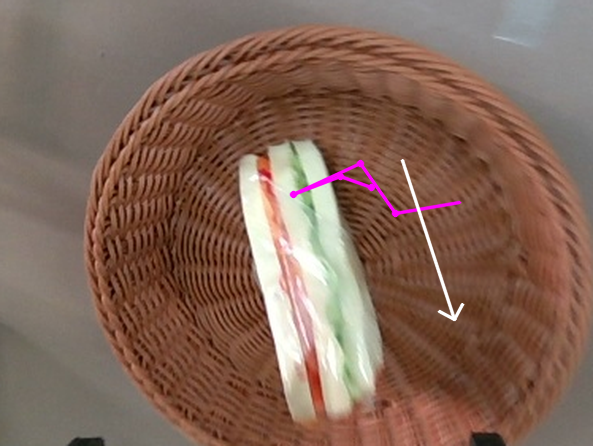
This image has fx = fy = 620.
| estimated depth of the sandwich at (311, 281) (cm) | 31.7 |
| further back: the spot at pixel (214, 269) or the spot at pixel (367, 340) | spot at pixel (214, 269) |
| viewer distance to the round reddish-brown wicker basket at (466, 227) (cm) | 37.1 |
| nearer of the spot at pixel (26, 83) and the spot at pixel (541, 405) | spot at pixel (541, 405) |
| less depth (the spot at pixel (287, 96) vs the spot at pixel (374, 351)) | spot at pixel (374, 351) |
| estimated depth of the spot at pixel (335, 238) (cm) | 32.7 |
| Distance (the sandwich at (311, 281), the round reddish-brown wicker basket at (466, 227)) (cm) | 11.4 |
